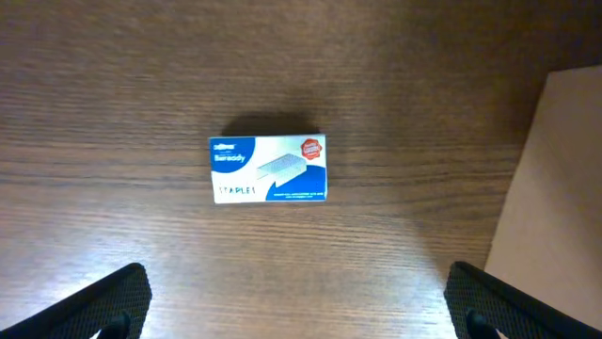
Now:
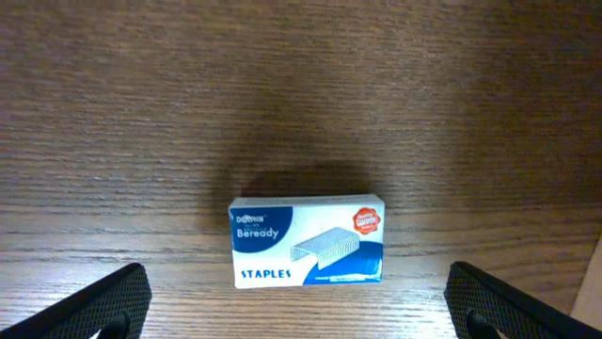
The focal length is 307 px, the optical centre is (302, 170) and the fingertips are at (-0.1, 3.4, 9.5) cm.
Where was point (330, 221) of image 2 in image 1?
[283, 149]
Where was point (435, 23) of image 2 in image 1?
out of view
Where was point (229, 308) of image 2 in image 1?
[214, 226]
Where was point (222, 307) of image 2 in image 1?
[208, 225]
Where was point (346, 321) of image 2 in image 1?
[306, 240]
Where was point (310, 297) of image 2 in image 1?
[277, 218]
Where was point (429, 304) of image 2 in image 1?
[374, 228]
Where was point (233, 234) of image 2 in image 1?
[211, 159]
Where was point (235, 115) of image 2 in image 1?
[216, 72]
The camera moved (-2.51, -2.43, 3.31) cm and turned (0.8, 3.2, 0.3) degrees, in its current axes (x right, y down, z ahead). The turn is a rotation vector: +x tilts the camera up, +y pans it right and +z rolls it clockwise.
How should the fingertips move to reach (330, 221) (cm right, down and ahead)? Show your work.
Same point in image 1: (283, 149)
Lens distortion: small
Without the rotation = (283, 149) rotated by (-0.8, -3.2, -0.3) degrees = (266, 153)
Shift in y = 153 − 221 = -68 px
Pixels from centre = 153 − 170 = -17 px
Depth = (focal length × move down − pixels from centre × move ahead) / shift = (307 × (-2.43) − (-17) × 3.31) / (-68) = (-746.01 − (-56.27)) / (-68) = -689.74 / (-68) = 10.1 cm
Right of the camera = (x − centre x) × depth / focal length = (330 − 302) × 10.1 / 307 = 0.9 cm
Down from the camera = (y − centre y) × depth / focal length = (221 − 170) × 10.1 / 307 = 1.7 cm
From the fingertips = (right, down, depth) − fingertips = (0.9, 1.7, 10.1) − (-0.1, 3.4, 9.5) = (1.0, -1.7, 0.6) cm
Between the fingers? maybe
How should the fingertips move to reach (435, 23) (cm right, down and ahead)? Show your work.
Same point in image 1: out of view, so can't triangulate
Depth by eye ≈ 10.7 cm
Right of the camera = (x − centre x) × depth / focal length = (435 − 302) × 10.7 / 307 = 4.6 cm
Down from the camera = (y − centre y) × depth / focal length = (23 − 170) × 10.7 / 307 = -5.1 cm
From the fingertips = (right, down, depth) − fingertips = (4.6, -5.1, 10.7) − (-0.1, 3.4, 9.5) = (4.7, -8.5, 1.2) cm
Between the fingers? no
